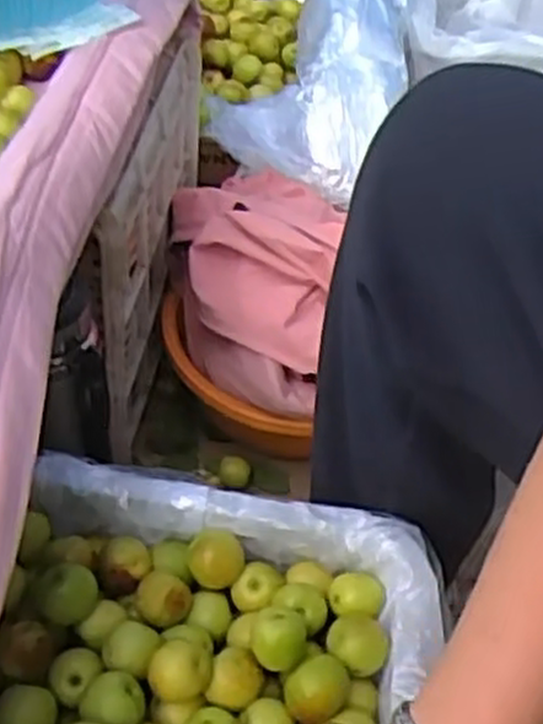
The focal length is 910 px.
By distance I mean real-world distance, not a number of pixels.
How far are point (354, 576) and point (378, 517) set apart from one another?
4.0 cm

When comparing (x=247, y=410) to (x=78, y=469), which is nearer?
(x=78, y=469)

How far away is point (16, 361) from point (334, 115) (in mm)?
505

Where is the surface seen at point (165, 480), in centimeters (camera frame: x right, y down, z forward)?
(-6.9, 7.7, 58.7)

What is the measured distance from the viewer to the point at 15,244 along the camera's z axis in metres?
0.511

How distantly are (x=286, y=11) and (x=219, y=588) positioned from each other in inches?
34.18

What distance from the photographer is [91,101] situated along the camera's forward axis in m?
0.603

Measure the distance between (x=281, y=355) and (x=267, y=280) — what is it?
6.9 cm

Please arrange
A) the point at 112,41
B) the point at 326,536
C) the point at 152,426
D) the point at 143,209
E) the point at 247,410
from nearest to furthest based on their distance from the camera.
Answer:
1. the point at 326,536
2. the point at 112,41
3. the point at 143,209
4. the point at 247,410
5. the point at 152,426

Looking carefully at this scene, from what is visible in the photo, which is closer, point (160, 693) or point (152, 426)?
point (160, 693)

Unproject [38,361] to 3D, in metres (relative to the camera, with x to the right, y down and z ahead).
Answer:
(-0.128, 0.000, 0.498)

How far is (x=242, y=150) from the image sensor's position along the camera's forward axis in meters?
0.948

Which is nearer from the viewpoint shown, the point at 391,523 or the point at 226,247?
the point at 391,523

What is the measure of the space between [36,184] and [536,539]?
0.354m

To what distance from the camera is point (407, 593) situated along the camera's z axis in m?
0.547

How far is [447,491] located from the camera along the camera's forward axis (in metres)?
0.538

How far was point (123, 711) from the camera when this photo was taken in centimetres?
48.4

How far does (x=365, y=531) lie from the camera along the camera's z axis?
570mm

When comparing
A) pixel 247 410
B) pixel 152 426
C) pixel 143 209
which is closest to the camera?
pixel 143 209

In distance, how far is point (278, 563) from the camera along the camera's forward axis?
598 mm

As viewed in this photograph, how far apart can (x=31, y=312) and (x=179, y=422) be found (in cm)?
44.6

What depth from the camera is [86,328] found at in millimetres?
650

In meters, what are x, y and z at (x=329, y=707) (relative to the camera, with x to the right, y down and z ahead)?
(0.032, 0.191, 0.502)
